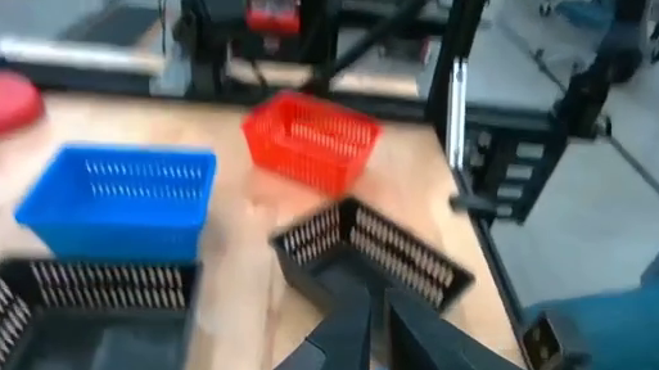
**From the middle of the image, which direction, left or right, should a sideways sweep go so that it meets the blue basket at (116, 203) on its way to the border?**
left

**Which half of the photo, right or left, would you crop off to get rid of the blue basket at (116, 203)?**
left

